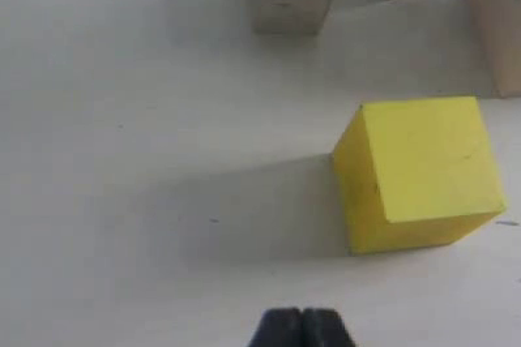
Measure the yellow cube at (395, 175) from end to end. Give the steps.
Actual size ~ 8.0 cm
Opposite edges: (339, 187), (493, 156)
Size in the image = sqrt((493 - 339)**2 + (187 - 156)**2) = 157 px
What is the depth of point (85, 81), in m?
0.34
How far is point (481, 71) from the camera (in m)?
0.40
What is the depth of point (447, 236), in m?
0.33
